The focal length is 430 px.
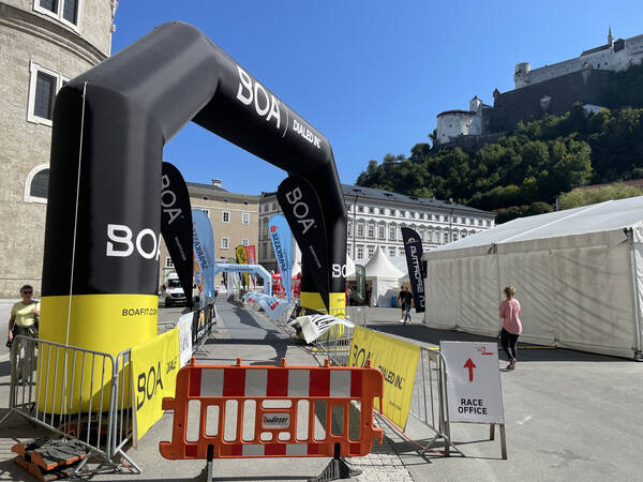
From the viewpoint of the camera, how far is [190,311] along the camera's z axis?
9.84 metres

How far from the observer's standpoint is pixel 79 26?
996 inches

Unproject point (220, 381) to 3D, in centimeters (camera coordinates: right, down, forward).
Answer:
(-88, 122, 370)

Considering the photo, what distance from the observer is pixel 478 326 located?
1448 cm

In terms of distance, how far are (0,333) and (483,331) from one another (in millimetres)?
15017

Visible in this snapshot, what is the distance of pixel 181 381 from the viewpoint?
360cm

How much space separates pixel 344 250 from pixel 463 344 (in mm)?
7331

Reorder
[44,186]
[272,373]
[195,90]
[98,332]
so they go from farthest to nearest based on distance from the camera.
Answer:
[44,186] → [195,90] → [98,332] → [272,373]

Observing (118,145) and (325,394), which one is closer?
(325,394)

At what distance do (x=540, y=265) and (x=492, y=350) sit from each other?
9116mm

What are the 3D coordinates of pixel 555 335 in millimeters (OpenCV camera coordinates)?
(6425, 2602, 11711)

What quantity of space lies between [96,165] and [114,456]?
117 inches

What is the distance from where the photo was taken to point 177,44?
6.04m

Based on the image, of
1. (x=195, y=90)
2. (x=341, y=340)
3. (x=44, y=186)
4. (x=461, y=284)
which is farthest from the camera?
(x=44, y=186)

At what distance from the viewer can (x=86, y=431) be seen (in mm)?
4254

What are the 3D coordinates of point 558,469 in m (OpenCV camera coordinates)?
(2.18, 2.10, 3.92)

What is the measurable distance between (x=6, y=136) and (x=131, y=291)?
23.6 m

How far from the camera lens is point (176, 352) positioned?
579cm

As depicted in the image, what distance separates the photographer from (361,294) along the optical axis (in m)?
29.4

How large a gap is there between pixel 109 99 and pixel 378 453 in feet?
15.8

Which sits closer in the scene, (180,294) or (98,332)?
(98,332)

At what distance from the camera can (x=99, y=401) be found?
14.4 ft

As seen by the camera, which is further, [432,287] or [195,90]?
[432,287]
